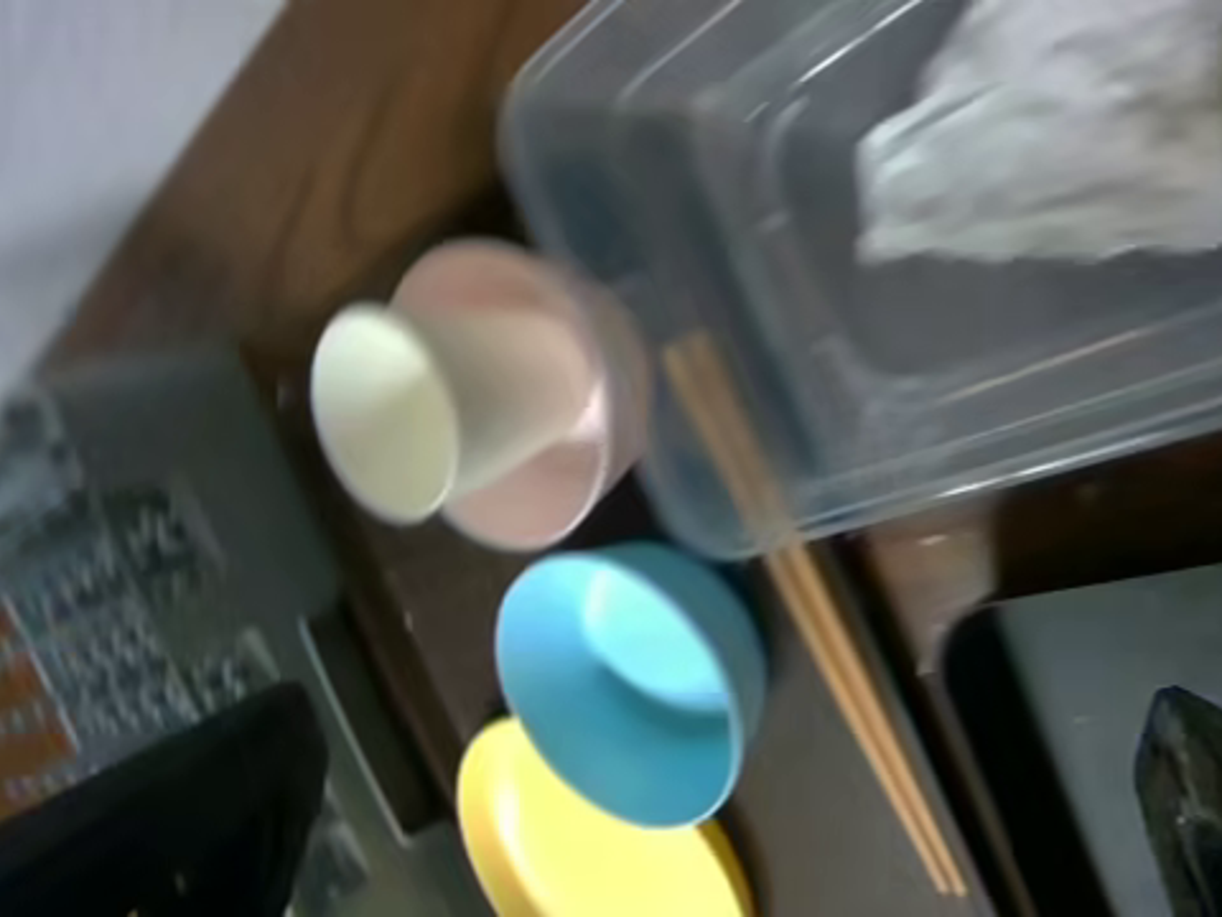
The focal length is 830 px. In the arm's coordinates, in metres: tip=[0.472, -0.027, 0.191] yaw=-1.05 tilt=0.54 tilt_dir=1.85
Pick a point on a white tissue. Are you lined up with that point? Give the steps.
White tissue: pixel (1065, 154)
Where the gripper would land: (1039, 404)
Gap right in the picture ~ 0.002 m
Gap up in the picture ~ 0.072 m
Picture right, in the arm's axes = (cos(yaw), sin(yaw)) = (cos(-1.05), sin(-1.05)) = (0.498, -0.867)
Picture up, in the arm's axes = (-sin(yaw), cos(yaw)) = (0.867, 0.498)
Move = gap right * picture right + gap up * picture up = 0.002 * (0.498, -0.867) + 0.072 * (0.867, 0.498) = (0.063, 0.034) m
Target = tip + move = (0.472, -0.027) + (0.063, 0.034) = (0.535, 0.007) m
Distance to move = sqrt(0.063**2 + 0.034**2) = 0.072 m
Lined up (within 0.02 m)? 0.072 >= 0.02, so no
